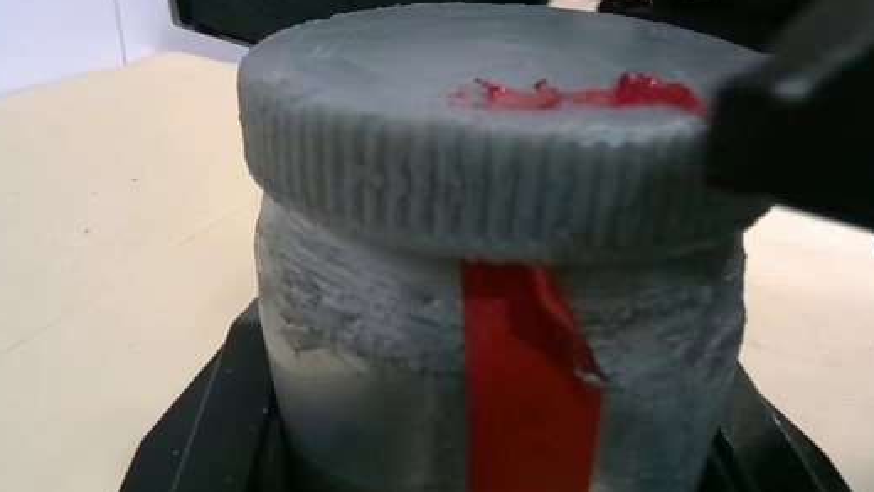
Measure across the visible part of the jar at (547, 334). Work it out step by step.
Actual size ≈ 4.3 cm
Endpoints: (265, 334), (740, 334)
Apparent size = 740 - 265 = 475 px
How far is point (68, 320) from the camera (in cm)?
31.0
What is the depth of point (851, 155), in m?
0.048
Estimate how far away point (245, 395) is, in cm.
6.6
